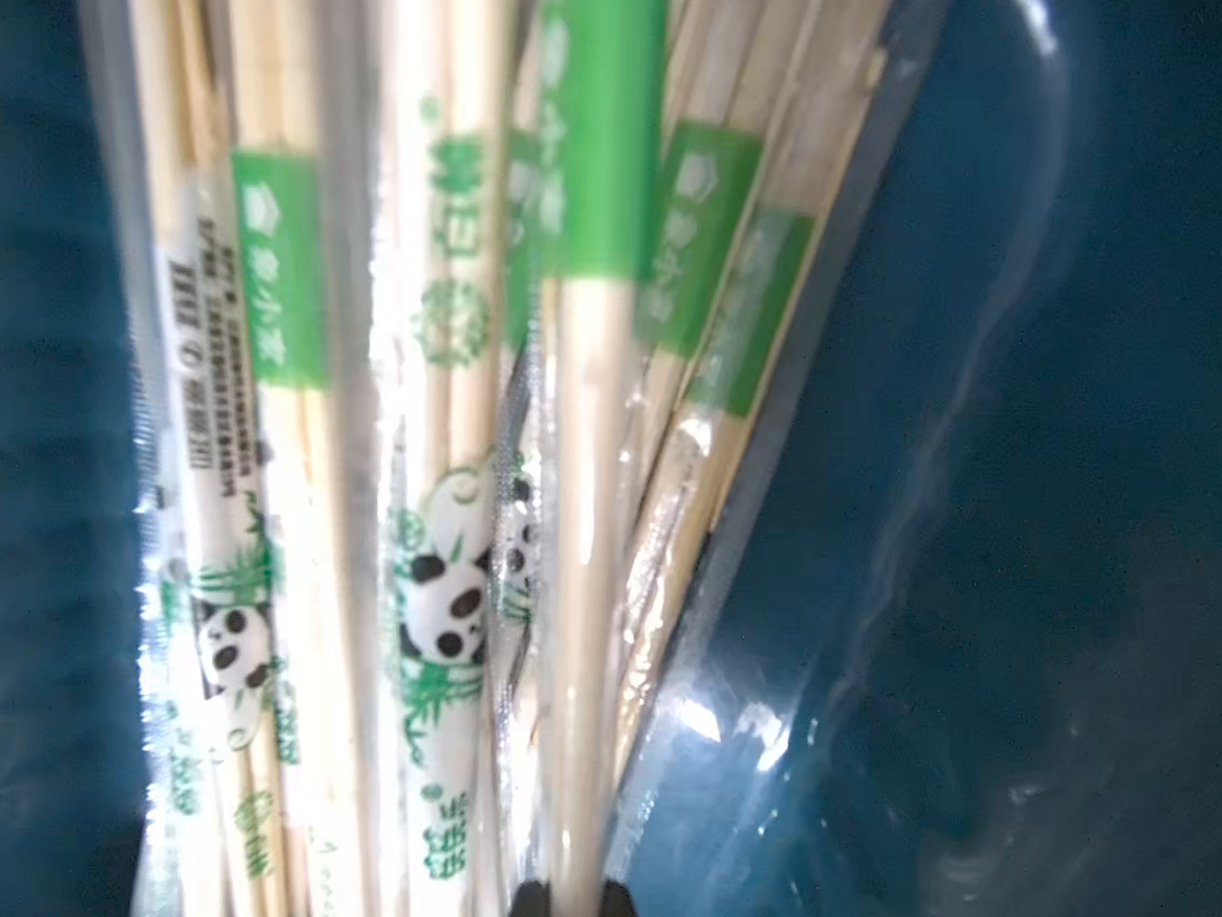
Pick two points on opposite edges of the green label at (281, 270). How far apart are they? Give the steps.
True size ≈ 1.1 cm
Edge pixels: (243, 273), (321, 267)
Apparent size = √((321 - 243)² + (273 - 267)²) = 78 px
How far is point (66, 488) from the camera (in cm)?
11.0
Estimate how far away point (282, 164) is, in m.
0.08
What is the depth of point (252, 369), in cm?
9.0
